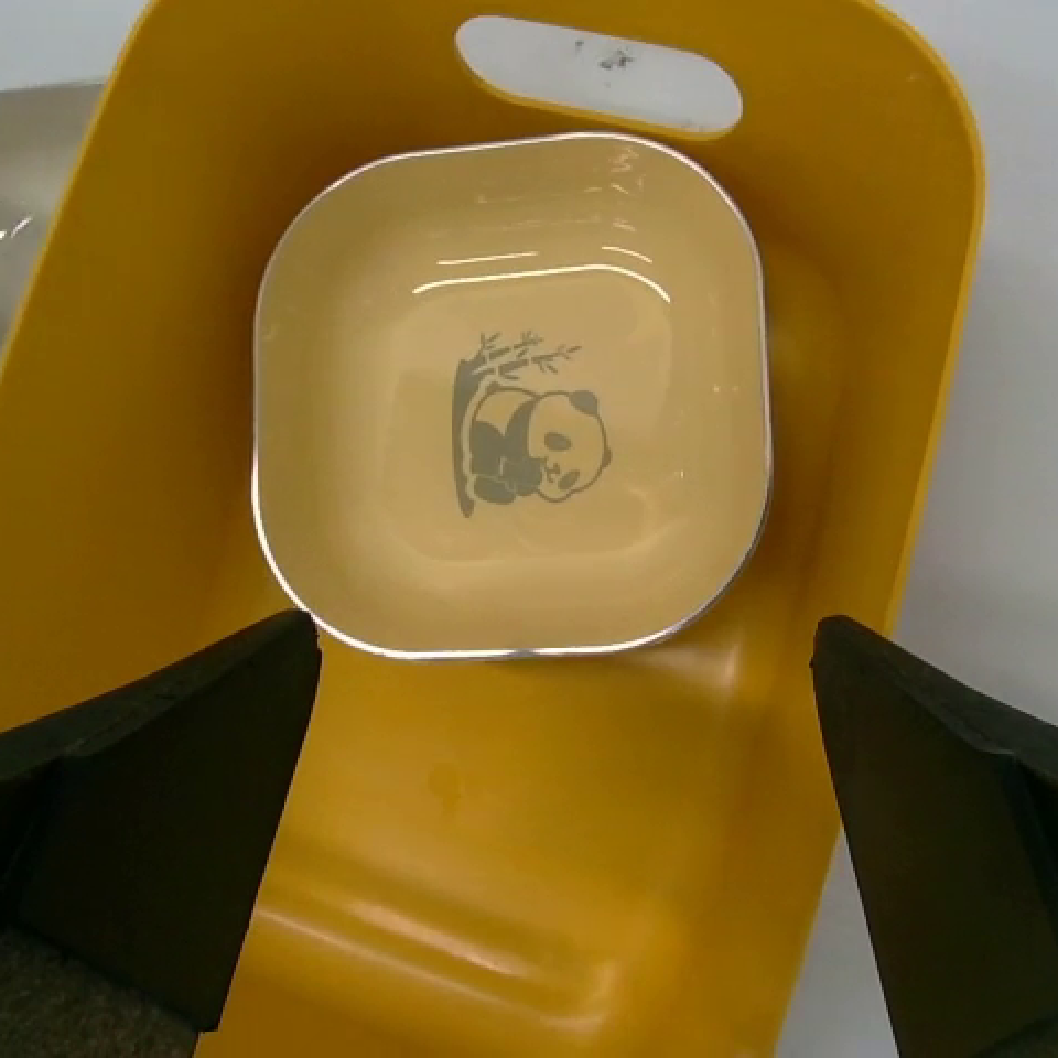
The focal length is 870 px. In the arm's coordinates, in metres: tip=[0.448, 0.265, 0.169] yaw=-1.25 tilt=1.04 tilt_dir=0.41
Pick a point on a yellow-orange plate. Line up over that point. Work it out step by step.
Yellow-orange plate: pixel (512, 395)
Where the gripper would land: (618, 645)
Gap right in the image ~ -0.035 m
Gap up in the image ~ 0.075 m
Image right, in the arm's axes = (cos(yaw), sin(yaw)) = (cos(-1.25), sin(-1.25)) = (0.315, -0.949)
Image up, in the arm's axes = (-sin(yaw), cos(yaw)) = (0.949, 0.315)
Move = gap right * image right + gap up * image up = -0.035 * (0.315, -0.949) + 0.075 * (0.949, 0.315) = (0.060, 0.057) m
Target = tip + move = (0.448, 0.265) + (0.060, 0.057) = (0.508, 0.322) m
Length of the move = sqrt(0.060**2 + 0.057**2) = 0.083 m
Lined up before the move (within 0.02 m)? 0.083 >= 0.02, so no
